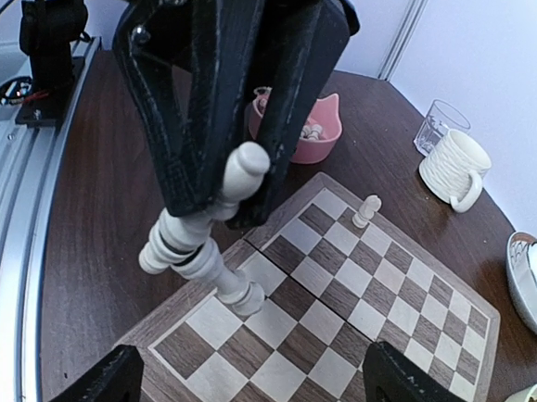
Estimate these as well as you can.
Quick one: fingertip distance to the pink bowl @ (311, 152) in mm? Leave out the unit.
320

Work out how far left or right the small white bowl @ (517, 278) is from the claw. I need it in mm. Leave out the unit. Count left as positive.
-366

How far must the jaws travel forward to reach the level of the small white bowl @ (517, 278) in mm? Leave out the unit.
180

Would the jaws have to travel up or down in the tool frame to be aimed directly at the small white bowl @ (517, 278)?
down

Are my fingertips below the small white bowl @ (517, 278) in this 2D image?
yes

